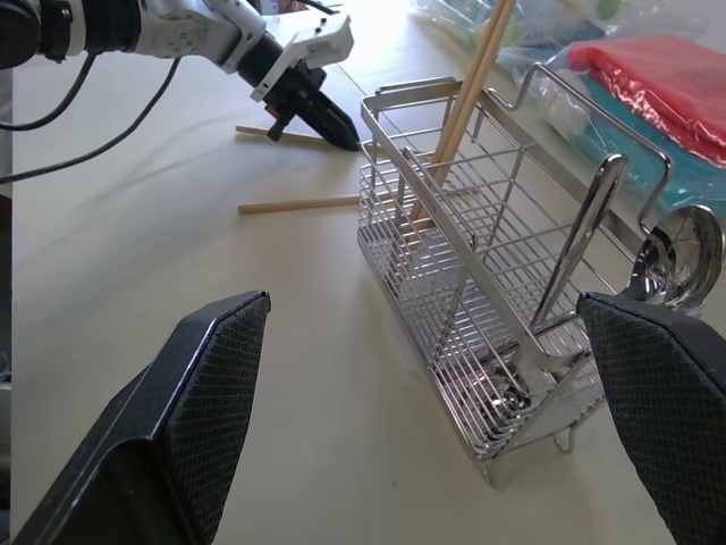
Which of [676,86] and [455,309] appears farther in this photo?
[676,86]

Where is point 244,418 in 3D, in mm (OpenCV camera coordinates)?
(-21, 27, 84)

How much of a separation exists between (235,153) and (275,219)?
4.26 inches

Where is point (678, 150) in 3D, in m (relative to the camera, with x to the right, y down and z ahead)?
(0.292, -0.111, 0.405)

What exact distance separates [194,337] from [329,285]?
29.4 cm

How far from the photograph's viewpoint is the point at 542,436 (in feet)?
0.880

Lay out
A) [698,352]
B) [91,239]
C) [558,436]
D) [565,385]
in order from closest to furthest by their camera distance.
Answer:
[698,352]
[565,385]
[558,436]
[91,239]

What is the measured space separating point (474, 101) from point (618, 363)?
255 millimetres

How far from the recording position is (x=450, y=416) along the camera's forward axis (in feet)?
0.965

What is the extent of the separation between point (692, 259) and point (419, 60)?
21.11 inches

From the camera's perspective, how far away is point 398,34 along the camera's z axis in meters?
0.674

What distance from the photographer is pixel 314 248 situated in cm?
39.2

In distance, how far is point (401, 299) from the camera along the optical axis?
343 millimetres

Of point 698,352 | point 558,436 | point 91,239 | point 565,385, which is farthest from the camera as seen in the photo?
point 91,239

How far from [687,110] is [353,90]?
355 mm

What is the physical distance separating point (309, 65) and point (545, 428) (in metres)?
0.363

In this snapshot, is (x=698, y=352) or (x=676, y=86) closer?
(x=698, y=352)

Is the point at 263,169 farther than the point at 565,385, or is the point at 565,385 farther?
the point at 263,169

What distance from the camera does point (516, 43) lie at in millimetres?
561

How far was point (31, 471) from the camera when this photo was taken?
10.39 inches

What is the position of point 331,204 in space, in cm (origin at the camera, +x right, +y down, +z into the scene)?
(-2.5, -6.4, 42.6)

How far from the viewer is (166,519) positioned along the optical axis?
0.061 metres

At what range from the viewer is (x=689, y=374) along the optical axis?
0.216ft
